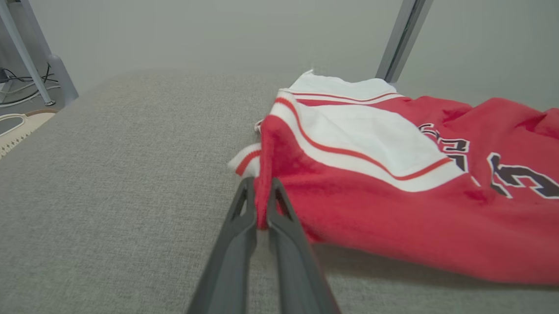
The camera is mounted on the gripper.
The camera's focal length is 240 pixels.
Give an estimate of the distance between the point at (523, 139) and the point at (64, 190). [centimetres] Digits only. 40.6
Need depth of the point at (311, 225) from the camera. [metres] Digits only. 0.118
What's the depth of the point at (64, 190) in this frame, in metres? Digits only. 0.173
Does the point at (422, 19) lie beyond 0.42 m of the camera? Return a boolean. True
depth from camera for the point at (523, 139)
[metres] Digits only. 0.229
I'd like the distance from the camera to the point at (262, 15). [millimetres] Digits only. 607
